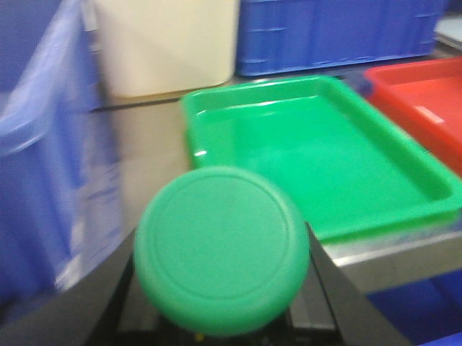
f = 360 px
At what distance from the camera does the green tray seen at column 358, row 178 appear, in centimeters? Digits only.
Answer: 42.9
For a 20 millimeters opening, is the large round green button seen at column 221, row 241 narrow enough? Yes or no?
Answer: no
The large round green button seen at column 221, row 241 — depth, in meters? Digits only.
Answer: 0.076
